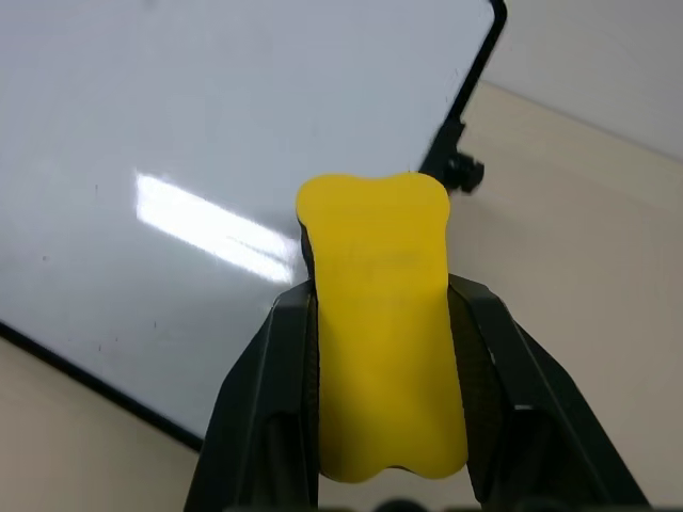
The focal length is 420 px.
the depth at pixel x=558, y=371?
=> 67 mm.
Q: distance between pixel x=558, y=371 and pixel x=355, y=181?
=> 58 mm.
Tell me how far into the scene pixel x=348, y=254 sits, measured from the camera.
=> 94 mm.
Compute the depth of pixel x=477, y=357 in camera coordinates.
=> 74 mm.
Check whether the distance from the camera to pixel x=355, y=181 exceeds 65 mm. Return a boolean.
=> True
what depth is pixel x=316, y=460 at
=> 69 mm.
